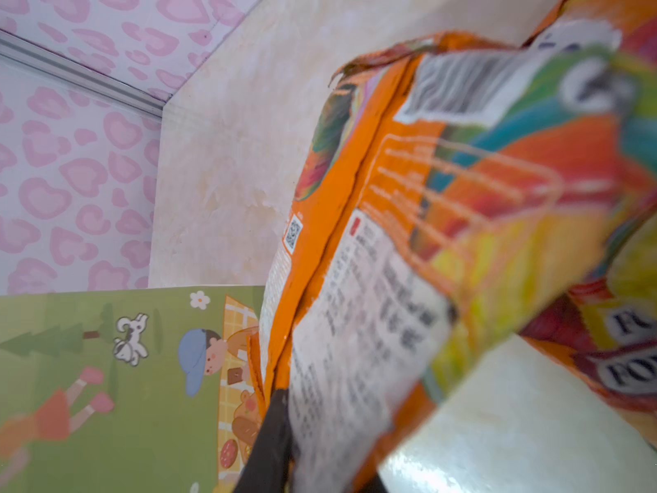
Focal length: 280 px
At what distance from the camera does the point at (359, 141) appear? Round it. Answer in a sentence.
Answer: The point at (359, 141) sits 9cm from the camera.
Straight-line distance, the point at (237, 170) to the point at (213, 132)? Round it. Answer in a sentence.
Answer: The vector from the point at (237, 170) to the point at (213, 132) has a length of 10cm.
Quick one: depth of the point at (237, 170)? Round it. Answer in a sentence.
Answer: The depth of the point at (237, 170) is 33cm.
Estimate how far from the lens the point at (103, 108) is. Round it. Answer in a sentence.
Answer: The distance between the lens and the point at (103, 108) is 54cm.
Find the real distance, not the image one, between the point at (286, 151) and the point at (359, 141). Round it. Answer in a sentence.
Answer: The 3D distance between the point at (286, 151) and the point at (359, 141) comes to 19cm.
